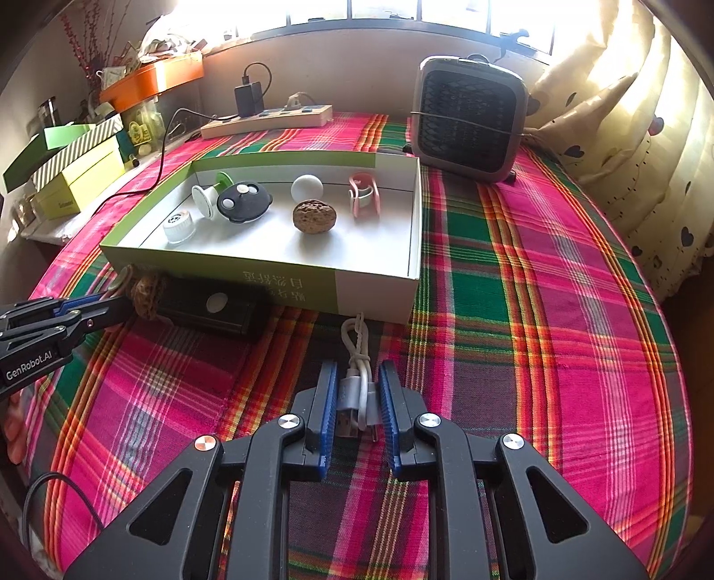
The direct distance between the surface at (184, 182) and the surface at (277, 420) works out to 27 cm.
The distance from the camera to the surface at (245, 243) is 19 cm.
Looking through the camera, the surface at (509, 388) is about 12 cm away.
